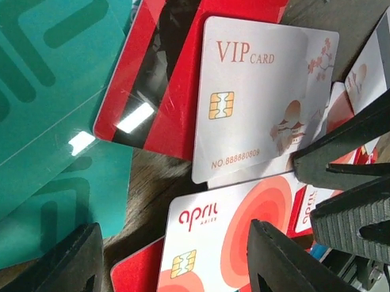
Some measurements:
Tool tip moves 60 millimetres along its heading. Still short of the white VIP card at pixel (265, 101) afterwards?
no

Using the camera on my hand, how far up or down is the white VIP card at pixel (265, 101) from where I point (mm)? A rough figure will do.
up by 30

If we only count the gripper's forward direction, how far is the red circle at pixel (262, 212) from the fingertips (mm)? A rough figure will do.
40

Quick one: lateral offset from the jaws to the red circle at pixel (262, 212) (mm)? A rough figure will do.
right by 40

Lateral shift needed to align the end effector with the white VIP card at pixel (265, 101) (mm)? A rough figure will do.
right by 35

